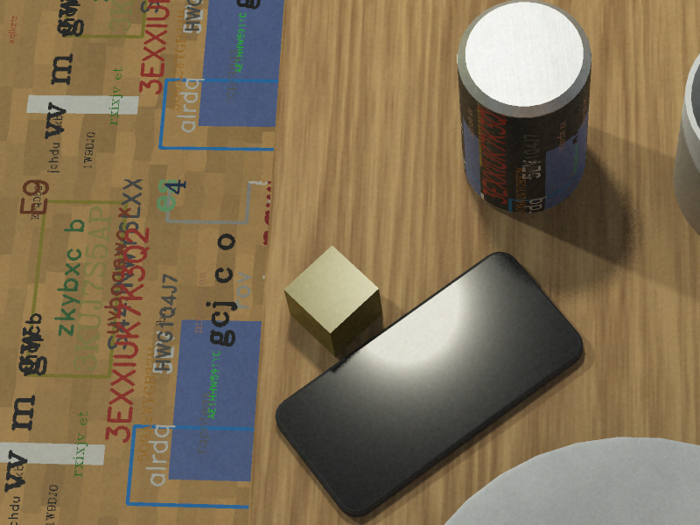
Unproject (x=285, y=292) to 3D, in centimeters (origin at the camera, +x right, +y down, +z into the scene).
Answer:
(-3.3, 1.6, 115.9)

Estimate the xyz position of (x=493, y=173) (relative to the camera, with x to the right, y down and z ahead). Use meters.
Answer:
(0.074, -0.046, 1.163)

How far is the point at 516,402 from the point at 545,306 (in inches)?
2.15

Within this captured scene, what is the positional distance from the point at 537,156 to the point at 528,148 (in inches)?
0.45

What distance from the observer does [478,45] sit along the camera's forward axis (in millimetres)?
1106

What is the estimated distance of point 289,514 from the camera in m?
1.15

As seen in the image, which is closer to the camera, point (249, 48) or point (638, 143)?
point (638, 143)

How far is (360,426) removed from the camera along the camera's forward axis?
3.784 feet

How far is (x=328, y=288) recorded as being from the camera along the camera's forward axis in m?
1.16

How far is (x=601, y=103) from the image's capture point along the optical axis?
1225 mm

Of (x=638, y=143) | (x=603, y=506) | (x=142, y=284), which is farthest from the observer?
(x=142, y=284)

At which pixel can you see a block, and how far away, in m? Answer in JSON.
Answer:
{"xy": [333, 301], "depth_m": 1.153}

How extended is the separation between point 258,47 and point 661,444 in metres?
0.93

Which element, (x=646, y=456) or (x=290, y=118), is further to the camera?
(x=290, y=118)

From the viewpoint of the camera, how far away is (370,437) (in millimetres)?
1150

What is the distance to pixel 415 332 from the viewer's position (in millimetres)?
1171

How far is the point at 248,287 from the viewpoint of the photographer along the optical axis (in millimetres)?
1889

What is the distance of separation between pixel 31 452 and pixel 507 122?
33.39 inches
